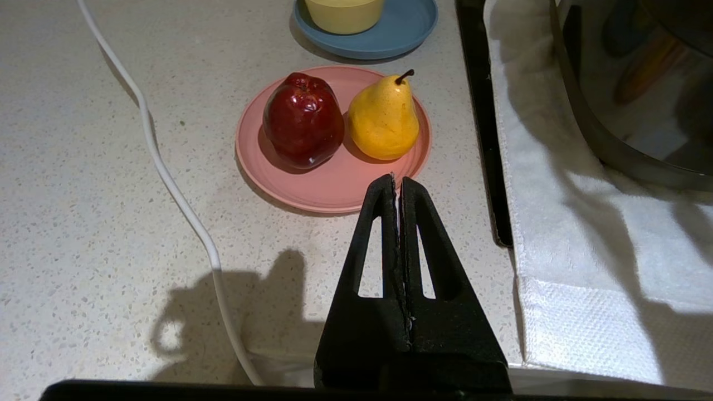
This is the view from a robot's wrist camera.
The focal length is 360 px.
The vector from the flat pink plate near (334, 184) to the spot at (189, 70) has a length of 0.236 m.
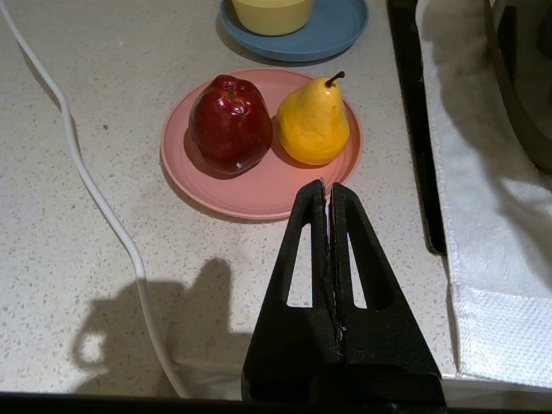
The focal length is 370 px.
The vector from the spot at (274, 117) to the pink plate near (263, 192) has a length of 0.091 m.
